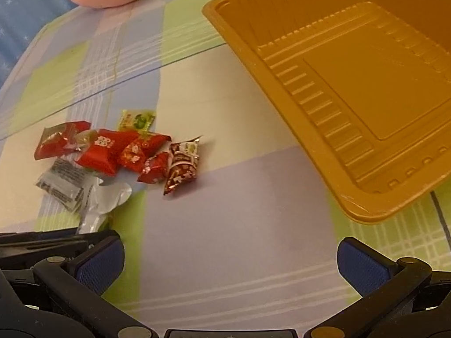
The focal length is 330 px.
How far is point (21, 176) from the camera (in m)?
0.37
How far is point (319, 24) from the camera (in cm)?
32.9
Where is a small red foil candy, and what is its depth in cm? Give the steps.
Pixel: (154, 171)
Opposite edges: (149, 183), (162, 151)
Span in the image = sqrt((162 - 149)^2 + (183 - 151)^2) = 35 px
Physical span: about 3.0 cm
Depth = focal length * physical span / span in the image = 330 * 3.0 / 35 = 28.3 cm
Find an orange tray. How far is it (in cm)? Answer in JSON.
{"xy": [394, 71], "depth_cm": 26.1}
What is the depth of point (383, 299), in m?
0.07
